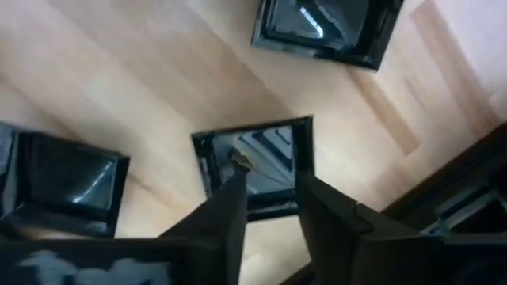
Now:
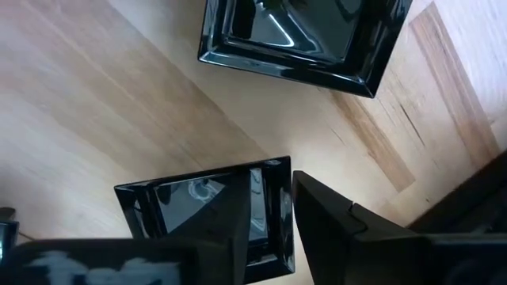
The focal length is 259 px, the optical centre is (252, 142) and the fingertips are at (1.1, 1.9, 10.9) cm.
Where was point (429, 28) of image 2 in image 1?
[427, 18]
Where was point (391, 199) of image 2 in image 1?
[400, 160]
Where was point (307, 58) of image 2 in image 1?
[330, 44]
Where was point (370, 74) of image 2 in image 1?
[375, 52]
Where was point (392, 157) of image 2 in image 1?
[399, 124]
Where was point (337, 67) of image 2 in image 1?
[351, 49]
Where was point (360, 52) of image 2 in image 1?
[368, 37]
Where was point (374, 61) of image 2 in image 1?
[379, 43]
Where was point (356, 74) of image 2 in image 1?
[365, 53]
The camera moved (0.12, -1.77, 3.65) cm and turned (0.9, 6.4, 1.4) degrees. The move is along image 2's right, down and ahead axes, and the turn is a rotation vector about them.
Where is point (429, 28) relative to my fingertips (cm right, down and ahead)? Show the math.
Same point in image 1: (427, 18)
Lens distortion: small
Corrected for the turn = (427, 18) rotated by (-0.9, -6.4, -1.4) degrees = (384, 27)
Disparity in x = 384 − 429 = -45 px
Pixels from centre = 384 − 252 = 132 px
Depth = (focal length × move right − pixels from centre × move ahead) ÷ disparity = (259 × 0.12 − 132 × 3.65) ÷ (-45) = (31.08 − 481.8) ÷ (-45) = -450.72 ÷ (-45) = 10.0 cm
Right of the camera ≈ 7.0 cm
Down from the camera ≈ -4.5 cm
From the fingertips = (right, down, depth) − fingertips = (7.0, -4.5, 10.0) − (1.1, 1.9, 10.9) = (5.9, -6.4, -0.9) cm
If I closed now, would that point be between the fingertips? no
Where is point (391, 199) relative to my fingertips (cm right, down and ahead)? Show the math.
Same point in image 1: (400, 160)
Lens distortion: small
Corrected for the turn = (400, 160) rotated by (-0.9, -6.4, -1.4) degrees = (364, 160)
Disparity in y = 160 − 199 = -39 px
Pixels from centre = 160 − 142 = 18 px
Depth = (focal length × move down − pixels from centre × move ahead) ÷ disparity = (259 × (-1.77) − 18 × 3.65) ÷ (-39) = (-458.43 − 65.7) ÷ (-39) = -524.13 ÷ (-39) = 13.4 cm
Right of the camera = (x − centre x) × depth ÷ focal length = (391 − 252) × 13.4 ÷ 259 = 7.2 cm
Down from the camera = (y − centre y) × depth ÷ focal length = (199 − 142) × 13.4 ÷ 259 = 2.9 cm
From the fingertips = (right, down, depth) − fingertips = (7.2, 2.9, 13.4) − (1.1, 1.9, 10.9) = (6.1, 1.0, 2.5) cm
If I closed now, would that point be between the fingertips? no
